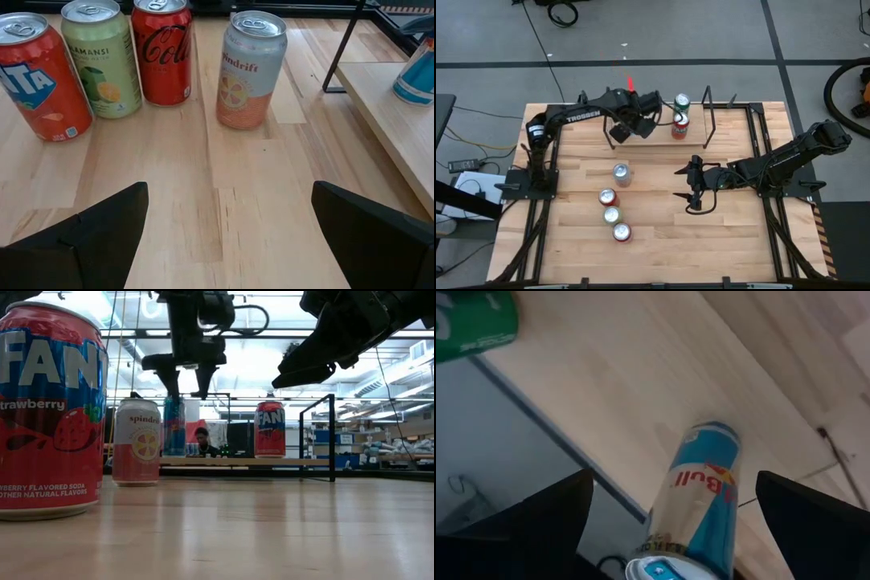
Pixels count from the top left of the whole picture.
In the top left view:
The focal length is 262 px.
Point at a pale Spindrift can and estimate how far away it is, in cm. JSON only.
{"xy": [250, 68], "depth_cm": 25.8}
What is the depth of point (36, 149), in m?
0.292
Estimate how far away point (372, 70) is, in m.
0.353
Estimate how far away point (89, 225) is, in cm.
6.7
